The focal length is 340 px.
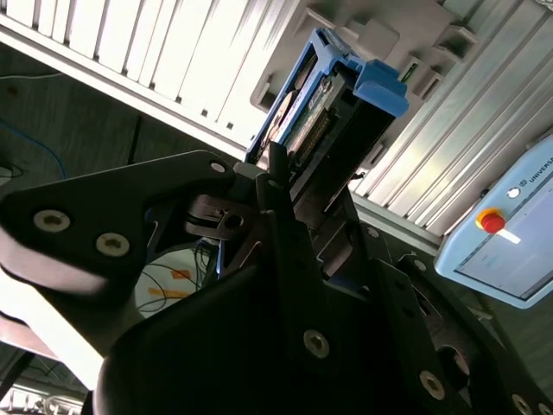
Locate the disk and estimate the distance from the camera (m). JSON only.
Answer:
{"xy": [321, 103], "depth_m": 0.145}

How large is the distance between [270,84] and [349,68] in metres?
0.329

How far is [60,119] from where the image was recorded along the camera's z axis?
1.370 metres

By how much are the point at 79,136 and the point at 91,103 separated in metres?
0.164

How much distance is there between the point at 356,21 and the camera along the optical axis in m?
0.409

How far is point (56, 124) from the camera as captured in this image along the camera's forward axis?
4.536ft

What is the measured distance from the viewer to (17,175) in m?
1.521

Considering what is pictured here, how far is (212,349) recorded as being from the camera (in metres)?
0.063

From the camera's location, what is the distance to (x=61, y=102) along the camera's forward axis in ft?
4.374

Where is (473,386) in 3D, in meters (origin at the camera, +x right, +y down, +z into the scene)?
(0.052, 0.048, 0.090)

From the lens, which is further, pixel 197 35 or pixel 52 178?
pixel 52 178

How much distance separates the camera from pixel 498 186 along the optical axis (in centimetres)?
47.9

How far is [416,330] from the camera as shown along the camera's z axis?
82 mm

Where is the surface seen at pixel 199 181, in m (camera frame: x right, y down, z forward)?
(-0.023, -0.007, 0.102)

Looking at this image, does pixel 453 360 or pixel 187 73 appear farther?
pixel 187 73

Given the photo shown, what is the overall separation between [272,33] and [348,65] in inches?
12.84

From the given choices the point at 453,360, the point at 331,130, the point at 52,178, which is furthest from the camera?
the point at 52,178

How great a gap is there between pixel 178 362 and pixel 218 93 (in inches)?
17.97
